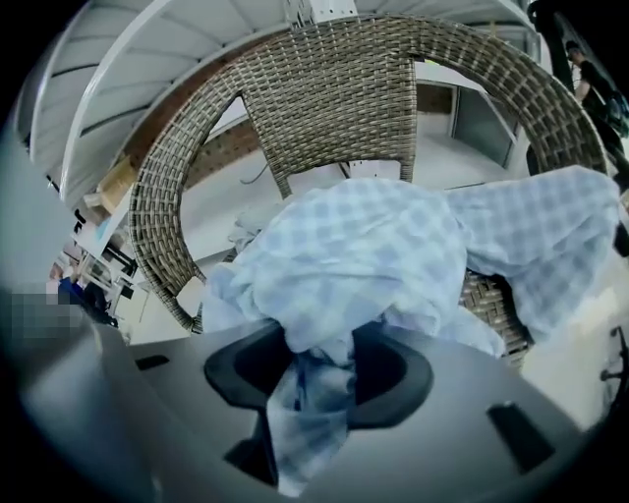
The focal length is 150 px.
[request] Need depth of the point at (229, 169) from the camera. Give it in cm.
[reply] around 89.6 centimetres
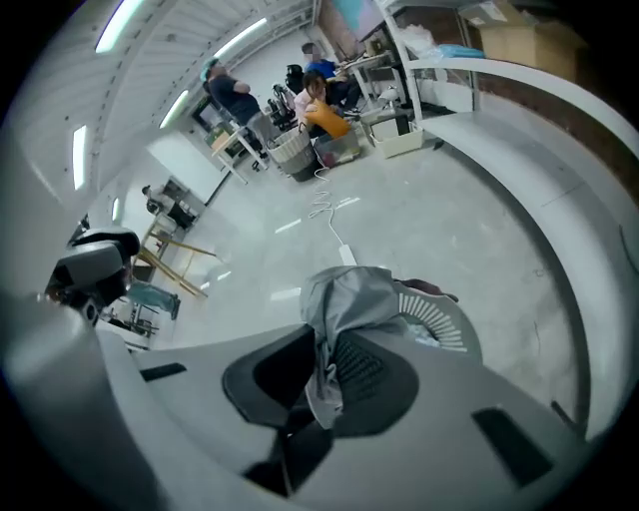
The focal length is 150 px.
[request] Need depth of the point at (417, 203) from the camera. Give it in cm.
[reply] around 69.4 centimetres
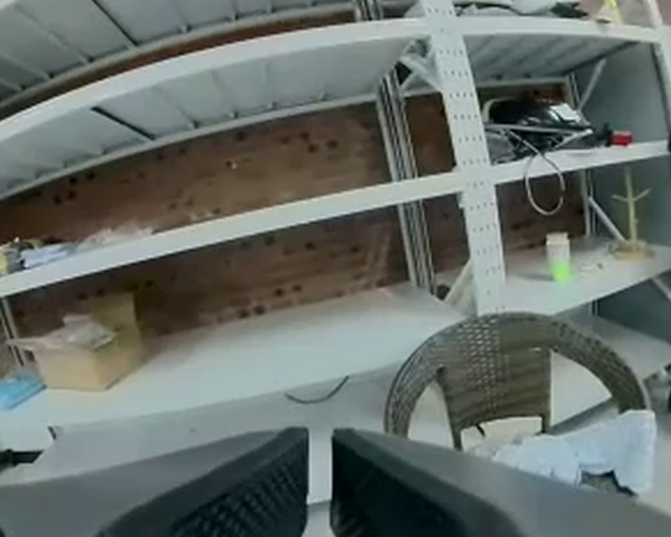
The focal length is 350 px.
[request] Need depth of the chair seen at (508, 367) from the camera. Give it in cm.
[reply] around 79.0 centimetres
